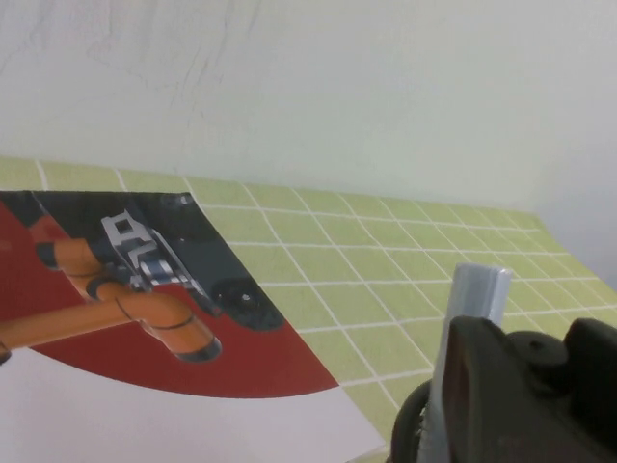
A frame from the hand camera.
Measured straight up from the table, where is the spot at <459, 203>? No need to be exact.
0cm
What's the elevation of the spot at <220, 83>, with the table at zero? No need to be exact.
7cm
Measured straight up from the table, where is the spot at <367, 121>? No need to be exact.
7cm
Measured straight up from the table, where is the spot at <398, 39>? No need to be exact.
13cm
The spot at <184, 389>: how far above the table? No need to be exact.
0cm
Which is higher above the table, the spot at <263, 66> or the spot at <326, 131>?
the spot at <263, 66>
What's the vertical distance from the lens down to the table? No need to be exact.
20cm
